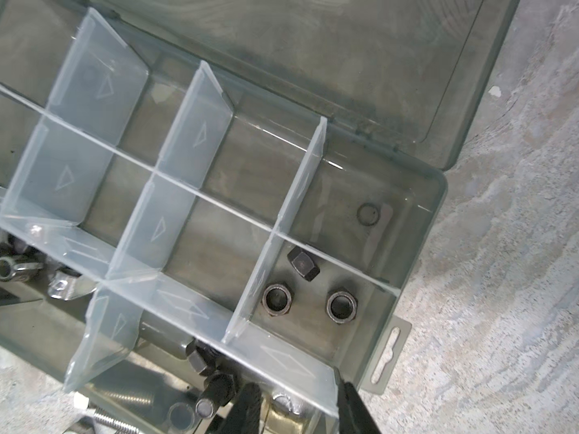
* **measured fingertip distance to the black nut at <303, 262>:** 4 inches
